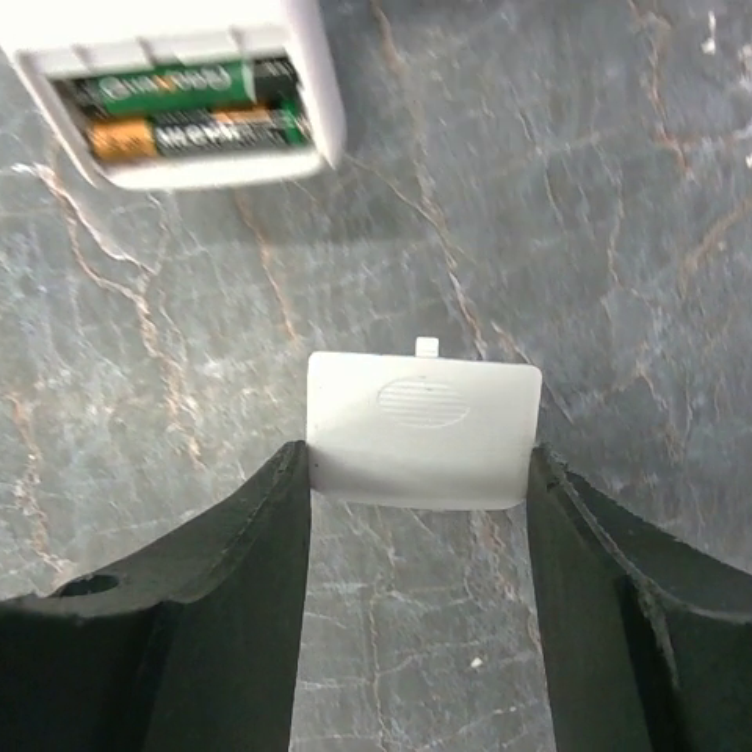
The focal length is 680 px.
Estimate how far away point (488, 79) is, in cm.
17.6
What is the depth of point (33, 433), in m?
0.20
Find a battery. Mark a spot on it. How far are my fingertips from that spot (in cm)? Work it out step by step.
Where the fingertips would meet: at (421, 454), depth ≈ 15.0 cm
Battery: at (171, 86), depth ≈ 12.0 cm
Ahead = object depth − fingertip depth = 12.0 − 15.0 = -3.0 cm
Right of the fingertips ≈ -4.4 cm
Down from the fingertips ≈ -6.9 cm
Straight-line distance = √(ahead² + right² + down²) = √((-3.0)² + (-4.4)² + (-6.9)²) = 8.7 cm
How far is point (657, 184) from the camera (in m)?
0.18
